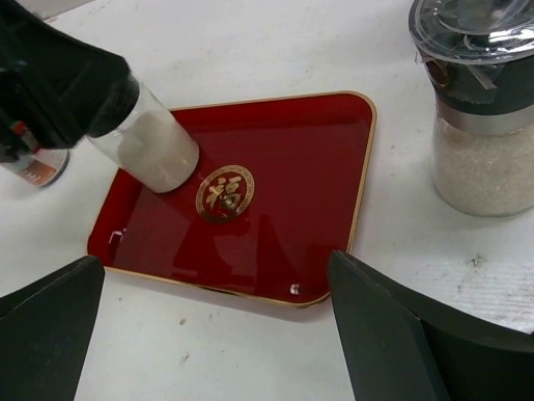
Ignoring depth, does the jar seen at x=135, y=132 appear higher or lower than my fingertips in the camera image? The jar seen at x=135, y=132 is higher in the camera image.
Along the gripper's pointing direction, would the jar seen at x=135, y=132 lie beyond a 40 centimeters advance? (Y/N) N
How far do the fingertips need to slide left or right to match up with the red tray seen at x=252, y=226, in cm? My estimate is 2.5 centimeters to the right.
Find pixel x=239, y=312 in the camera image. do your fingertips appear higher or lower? In the camera image, the fingertips appear higher than pixel x=239, y=312.
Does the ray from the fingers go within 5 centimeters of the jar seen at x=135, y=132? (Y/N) N
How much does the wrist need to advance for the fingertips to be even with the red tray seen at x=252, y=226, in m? I'd say 0.111 meters.
